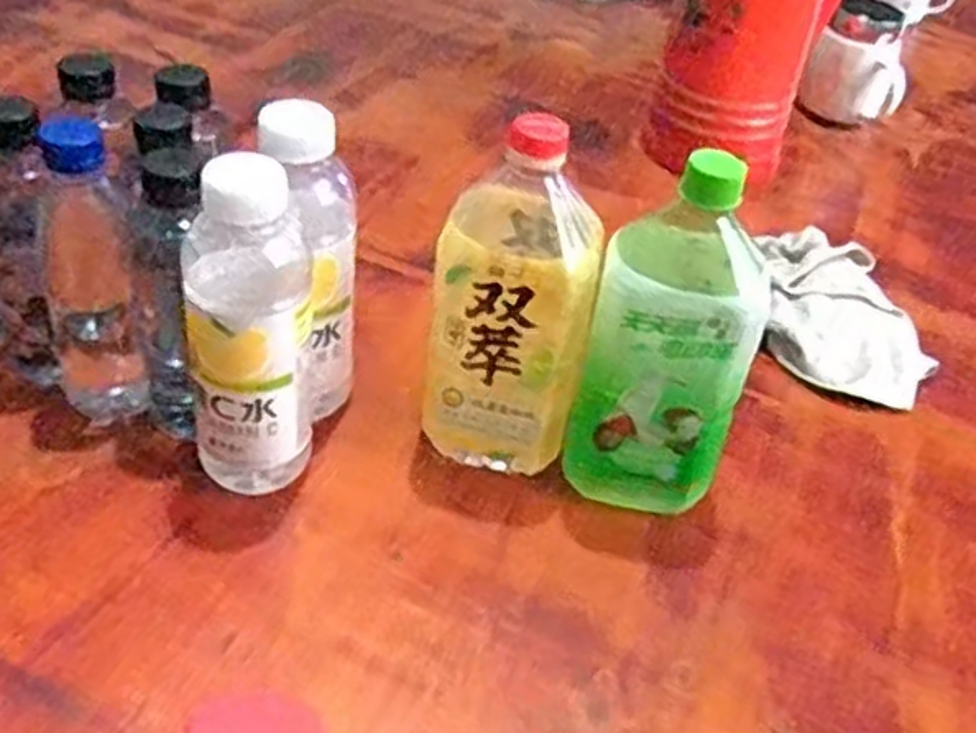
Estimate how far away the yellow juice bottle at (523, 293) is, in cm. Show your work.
Edge pixels: (542, 112), (482, 467)
Actual size ≈ 20.8 cm
Size in pixels = √((542 − 482)² + (467 − 112)²) = 360 px
Focal length ≈ 1000 px
Distance = focal length × actual size ÷ size in pixels = 1000 × 20.8 ÷ 360 = 57.8 cm
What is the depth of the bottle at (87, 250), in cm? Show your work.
Edge pixels: (65, 113), (106, 425)
Actual size ≈ 18.3 cm
Size in pixels = √((106 − 65)² + (425 − 113)²) = 315 px
Distance = focal length × actual size ÷ size in pixels = 1000 × 18.3 ÷ 315 = 58.1 cm
